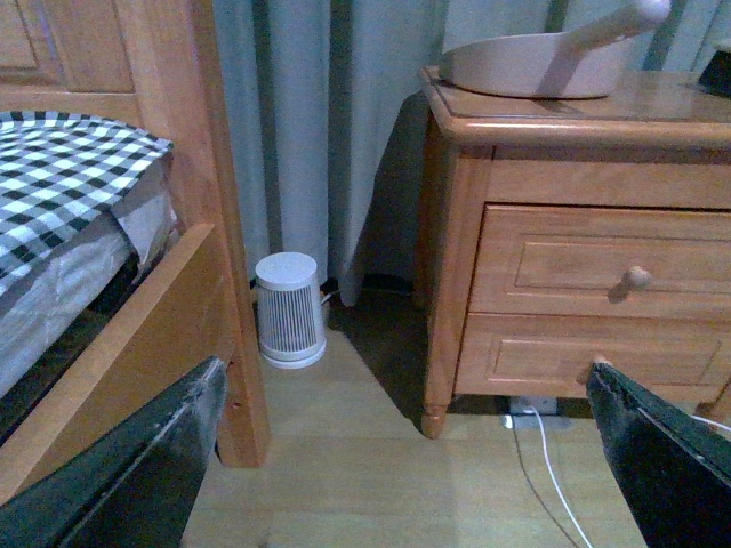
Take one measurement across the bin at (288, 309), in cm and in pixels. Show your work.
True span ≈ 22.2 cm
Opposite edges: (285, 251), (294, 367)
Apparent span = √((294 - 285)² + (367 - 251)²) = 116 px
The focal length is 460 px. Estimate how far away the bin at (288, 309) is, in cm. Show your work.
Depth = focal length × true span / apparent span = 460 × 22.2 / 116 = 88.0 cm
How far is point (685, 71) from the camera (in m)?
0.723
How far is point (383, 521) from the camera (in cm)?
61.4
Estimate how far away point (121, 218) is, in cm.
34.3
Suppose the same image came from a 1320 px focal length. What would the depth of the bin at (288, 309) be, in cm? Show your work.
Depth = focal length × true span / apparent span = 1320 × 22.2 / 116 = 252.6 cm
